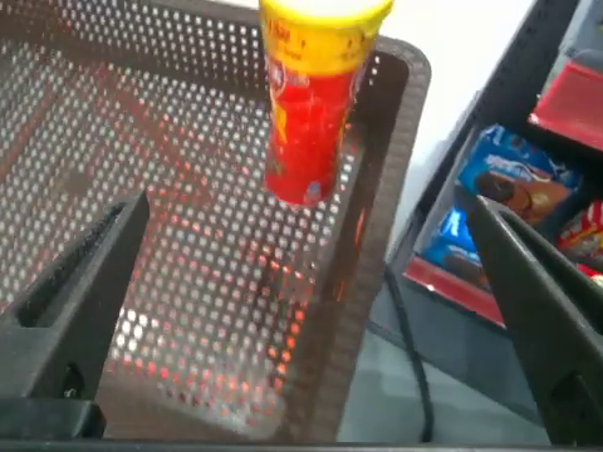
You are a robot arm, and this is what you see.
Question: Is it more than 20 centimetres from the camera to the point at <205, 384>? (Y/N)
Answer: Y.

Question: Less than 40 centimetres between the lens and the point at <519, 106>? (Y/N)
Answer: N.

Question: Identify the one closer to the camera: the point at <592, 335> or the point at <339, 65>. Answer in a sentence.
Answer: The point at <592, 335> and the point at <339, 65> differ in depth, and the closer of them is the point at <592, 335>.

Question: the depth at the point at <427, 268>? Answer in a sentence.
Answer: In this image, the depth of the point at <427, 268> is roughly 64.5 centimetres.

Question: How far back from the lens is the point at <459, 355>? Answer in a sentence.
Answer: In this image, the depth of the point at <459, 355> is roughly 98.9 centimetres.

